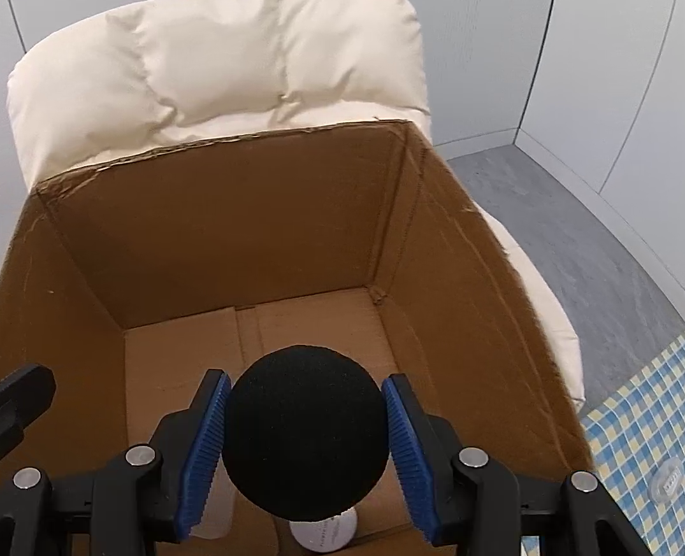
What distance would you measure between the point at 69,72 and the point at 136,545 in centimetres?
45.5

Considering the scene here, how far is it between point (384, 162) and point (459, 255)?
9.8 centimetres

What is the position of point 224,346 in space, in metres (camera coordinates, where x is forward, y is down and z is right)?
(0.381, 0.069, -0.118)

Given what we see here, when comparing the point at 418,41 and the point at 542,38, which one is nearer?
the point at 418,41

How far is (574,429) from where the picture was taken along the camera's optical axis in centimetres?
15.4

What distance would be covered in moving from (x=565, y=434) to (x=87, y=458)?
322 millimetres

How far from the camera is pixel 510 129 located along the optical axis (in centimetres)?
137.1

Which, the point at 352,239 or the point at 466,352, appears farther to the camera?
the point at 352,239

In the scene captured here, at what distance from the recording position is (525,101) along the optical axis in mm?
1284

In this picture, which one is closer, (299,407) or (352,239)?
(299,407)

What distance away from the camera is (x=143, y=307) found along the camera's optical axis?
1.189 feet

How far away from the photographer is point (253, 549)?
0.268m

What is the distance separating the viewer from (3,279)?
0.556 ft

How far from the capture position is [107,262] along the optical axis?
0.297 metres

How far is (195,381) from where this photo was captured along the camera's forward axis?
1.175 ft

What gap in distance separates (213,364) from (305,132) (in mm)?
239

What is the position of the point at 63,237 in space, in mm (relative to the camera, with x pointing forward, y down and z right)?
(257, -33, -223)
